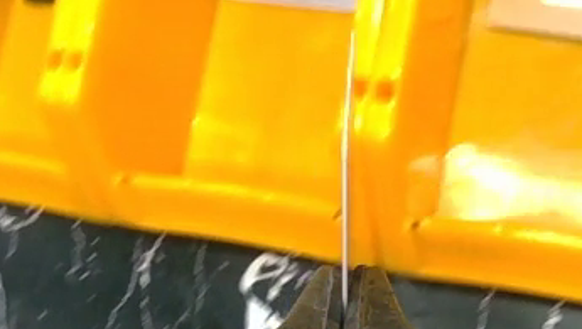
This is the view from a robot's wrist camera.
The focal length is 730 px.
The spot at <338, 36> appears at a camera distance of 13.0 inches.
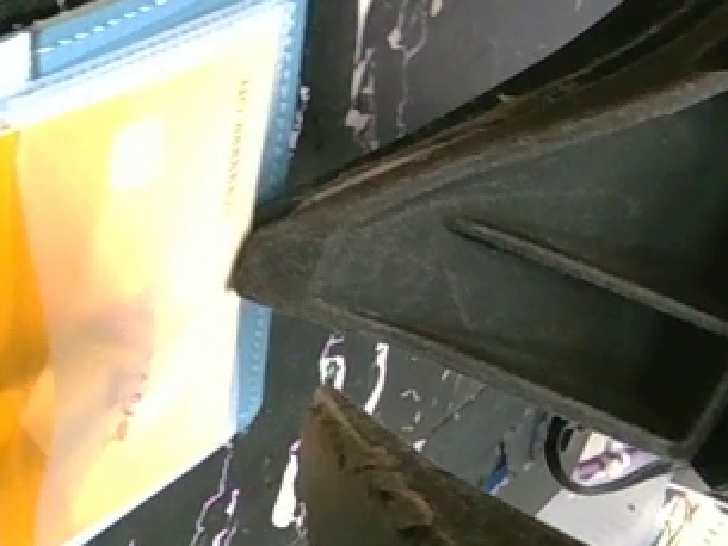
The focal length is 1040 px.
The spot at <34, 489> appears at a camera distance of 6.4 inches.
